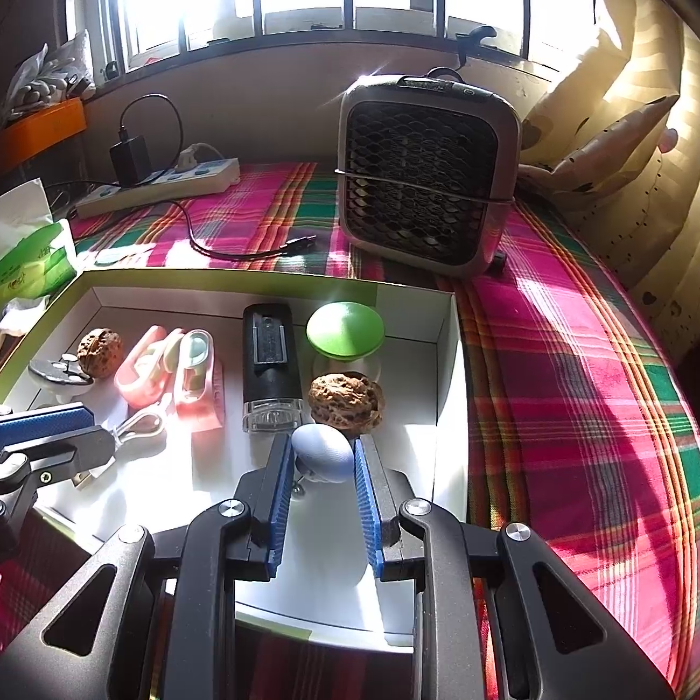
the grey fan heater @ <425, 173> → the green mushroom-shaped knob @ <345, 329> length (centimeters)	11
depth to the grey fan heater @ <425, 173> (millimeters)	165
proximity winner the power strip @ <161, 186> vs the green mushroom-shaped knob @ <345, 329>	green mushroom-shaped knob
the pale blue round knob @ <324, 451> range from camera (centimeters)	11
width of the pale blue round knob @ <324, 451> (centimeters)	2
